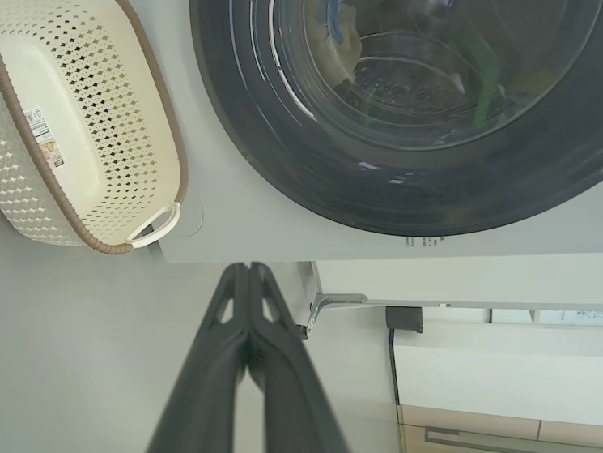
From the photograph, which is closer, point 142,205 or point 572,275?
point 142,205

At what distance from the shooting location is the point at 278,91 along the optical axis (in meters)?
0.445

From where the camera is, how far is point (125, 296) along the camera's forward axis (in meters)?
0.591

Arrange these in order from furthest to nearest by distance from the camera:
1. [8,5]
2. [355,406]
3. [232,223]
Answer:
[355,406], [232,223], [8,5]

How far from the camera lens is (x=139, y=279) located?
623mm

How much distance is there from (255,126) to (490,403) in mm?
4424

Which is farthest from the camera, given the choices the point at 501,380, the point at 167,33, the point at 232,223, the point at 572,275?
the point at 501,380

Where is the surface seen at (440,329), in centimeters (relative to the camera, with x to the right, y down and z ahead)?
(132.1, 99.2, 401.2)

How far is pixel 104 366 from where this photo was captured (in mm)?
540

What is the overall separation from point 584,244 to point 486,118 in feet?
0.578

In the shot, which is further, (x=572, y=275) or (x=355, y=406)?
(x=355, y=406)

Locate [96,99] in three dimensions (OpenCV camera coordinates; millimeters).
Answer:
(-279, -174, 503)

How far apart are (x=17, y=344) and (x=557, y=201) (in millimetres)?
597

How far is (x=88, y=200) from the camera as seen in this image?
0.515m

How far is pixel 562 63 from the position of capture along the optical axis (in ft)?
1.290

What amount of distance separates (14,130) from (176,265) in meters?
0.443

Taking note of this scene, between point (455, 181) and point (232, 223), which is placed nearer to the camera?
point (455, 181)

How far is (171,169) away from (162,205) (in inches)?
2.37

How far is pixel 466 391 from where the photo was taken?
13.254 ft

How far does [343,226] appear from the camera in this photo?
1.726ft

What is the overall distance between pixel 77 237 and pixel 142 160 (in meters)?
0.194

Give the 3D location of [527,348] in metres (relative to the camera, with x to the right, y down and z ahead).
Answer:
(1.910, 1.044, 3.629)

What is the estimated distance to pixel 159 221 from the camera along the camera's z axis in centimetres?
63.3
